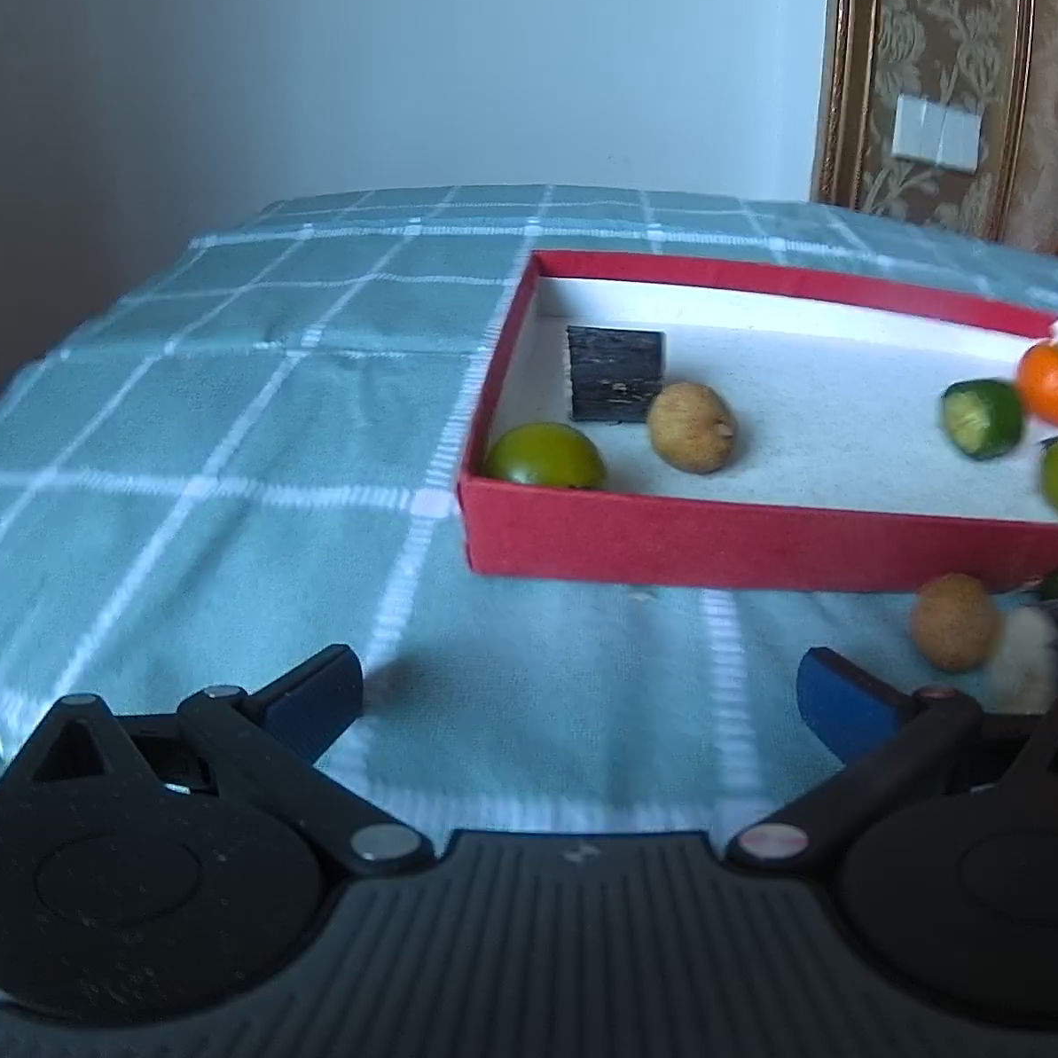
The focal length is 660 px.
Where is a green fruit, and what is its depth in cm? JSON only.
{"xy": [544, 454], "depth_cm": 17.6}
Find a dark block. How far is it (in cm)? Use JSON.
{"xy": [614, 372], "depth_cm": 22.4}
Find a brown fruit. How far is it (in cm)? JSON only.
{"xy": [952, 623], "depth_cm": 15.1}
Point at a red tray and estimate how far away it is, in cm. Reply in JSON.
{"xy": [777, 541], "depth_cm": 16.7}
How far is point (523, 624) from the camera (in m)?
0.17
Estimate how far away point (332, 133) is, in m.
0.68
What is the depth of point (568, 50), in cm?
68.3
